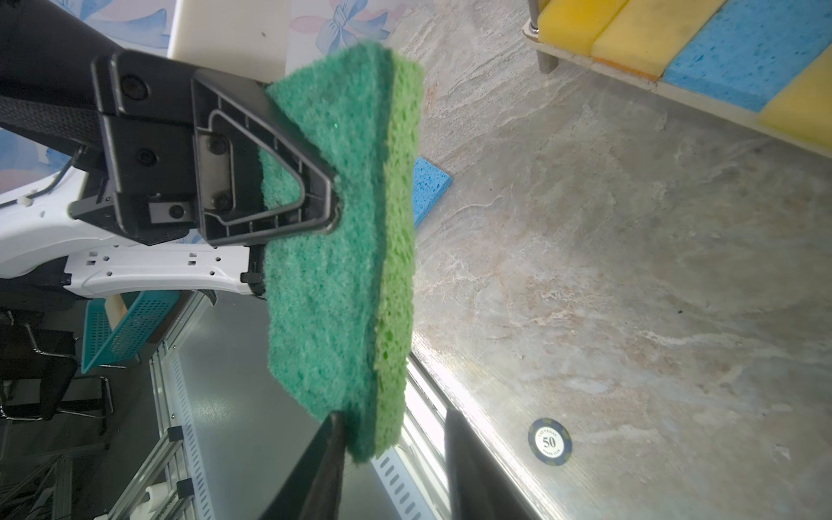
You're looking through the wrist camera. How would you move to aim straight at the blue sponge at (735,76) (centimetres)? Digits only. Count right and up as positive. [27.4, 10.5]
how much to move the arm left or right and up or down so it lines up with the green scourer
Report lengths in centimetres. Digits only. Use signs: + is right and up. [-1.6, 4.3]
Estimate the distance from the camera to the blue sponge at (735,76). Report lengths in centimetres. Digits only. 23.1
